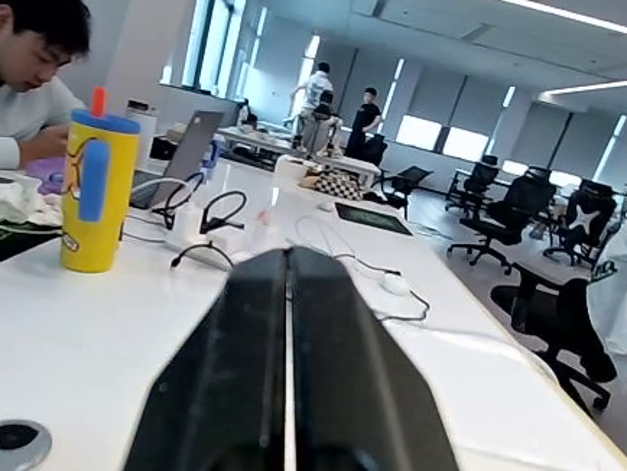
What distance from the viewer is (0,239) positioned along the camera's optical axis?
0.591 metres

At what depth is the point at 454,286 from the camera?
0.974 m

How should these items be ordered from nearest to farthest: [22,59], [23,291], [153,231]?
1. [23,291]
2. [153,231]
3. [22,59]

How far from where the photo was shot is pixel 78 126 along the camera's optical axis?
1.690 ft

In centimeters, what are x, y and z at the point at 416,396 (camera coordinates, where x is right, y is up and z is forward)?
(1.4, -2.3, 6.2)

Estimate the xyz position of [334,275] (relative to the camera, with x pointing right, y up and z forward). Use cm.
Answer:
(0.4, -0.7, 8.1)

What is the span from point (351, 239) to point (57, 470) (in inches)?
36.17

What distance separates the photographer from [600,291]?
1.627 metres

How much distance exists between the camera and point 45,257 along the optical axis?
579mm

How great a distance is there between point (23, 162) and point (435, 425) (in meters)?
1.123

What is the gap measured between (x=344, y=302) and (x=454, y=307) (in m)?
0.815

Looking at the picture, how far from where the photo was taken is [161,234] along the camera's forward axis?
0.801 metres

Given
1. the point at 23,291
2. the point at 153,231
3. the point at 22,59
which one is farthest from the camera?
the point at 22,59

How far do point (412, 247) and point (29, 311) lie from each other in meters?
0.982

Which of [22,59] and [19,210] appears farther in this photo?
[22,59]

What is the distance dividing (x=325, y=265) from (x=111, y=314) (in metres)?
0.472

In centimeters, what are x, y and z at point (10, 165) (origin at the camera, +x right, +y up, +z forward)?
(-66.2, 15.4, 91.2)

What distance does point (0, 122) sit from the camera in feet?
3.527

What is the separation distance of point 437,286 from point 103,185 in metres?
0.681

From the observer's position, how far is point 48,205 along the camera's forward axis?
27.67 inches

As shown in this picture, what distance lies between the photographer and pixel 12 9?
37.21 inches

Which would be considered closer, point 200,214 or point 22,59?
point 200,214

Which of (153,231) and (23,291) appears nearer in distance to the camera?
(23,291)
